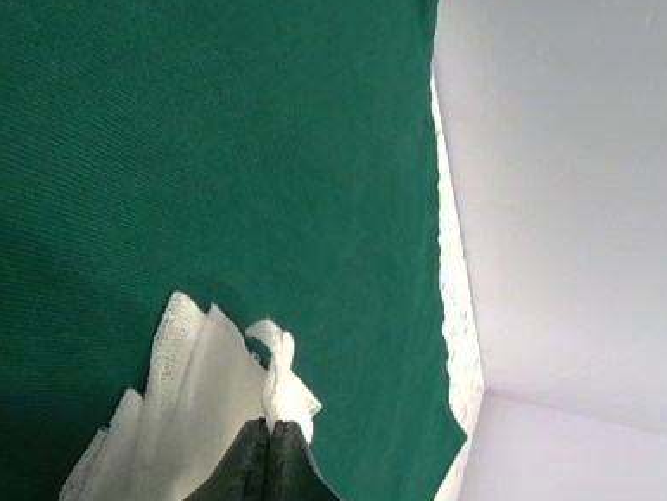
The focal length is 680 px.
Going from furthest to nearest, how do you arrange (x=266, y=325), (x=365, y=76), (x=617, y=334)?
(x=617, y=334)
(x=365, y=76)
(x=266, y=325)

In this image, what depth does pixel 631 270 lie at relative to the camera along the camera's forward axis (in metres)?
0.471

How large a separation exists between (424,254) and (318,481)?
0.235 m

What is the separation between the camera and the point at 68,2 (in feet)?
0.314

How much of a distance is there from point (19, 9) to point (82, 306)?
4.5cm

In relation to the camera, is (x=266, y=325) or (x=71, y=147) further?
(x=266, y=325)

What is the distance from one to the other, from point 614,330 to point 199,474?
528mm

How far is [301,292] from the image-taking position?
0.196m

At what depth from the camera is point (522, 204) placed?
428mm

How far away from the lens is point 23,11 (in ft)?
0.291

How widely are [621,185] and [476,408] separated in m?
0.620

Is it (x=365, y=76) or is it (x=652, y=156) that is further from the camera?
(x=652, y=156)

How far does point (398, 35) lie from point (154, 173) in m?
0.134

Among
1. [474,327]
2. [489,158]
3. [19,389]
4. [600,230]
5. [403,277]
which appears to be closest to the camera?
[19,389]

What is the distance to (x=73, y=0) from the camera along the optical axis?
96mm

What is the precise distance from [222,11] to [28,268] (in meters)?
0.064

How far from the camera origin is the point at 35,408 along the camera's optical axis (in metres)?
0.101

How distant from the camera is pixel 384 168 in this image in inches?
9.55

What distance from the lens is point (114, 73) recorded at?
107 millimetres

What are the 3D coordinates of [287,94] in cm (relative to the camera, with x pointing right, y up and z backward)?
(-1.1, 3.7, -16.5)

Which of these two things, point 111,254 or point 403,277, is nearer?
point 111,254

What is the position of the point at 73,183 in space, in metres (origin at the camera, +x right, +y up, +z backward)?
(-0.039, 0.010, -0.102)

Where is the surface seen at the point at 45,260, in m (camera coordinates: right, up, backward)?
(-0.043, -0.001, -0.099)
